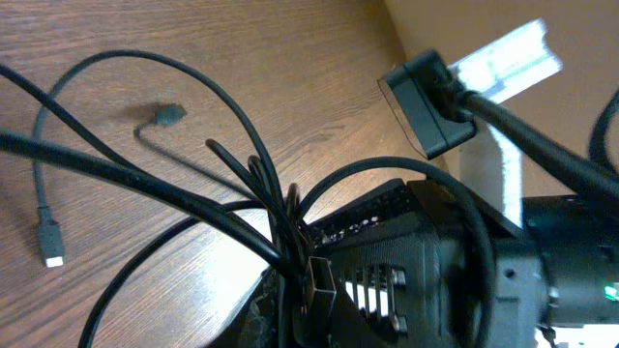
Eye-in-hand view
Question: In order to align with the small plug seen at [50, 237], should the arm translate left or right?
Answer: Left.

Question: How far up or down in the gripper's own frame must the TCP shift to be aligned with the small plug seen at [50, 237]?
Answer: 6 cm down.

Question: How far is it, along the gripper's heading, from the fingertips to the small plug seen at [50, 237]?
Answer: 10 cm.

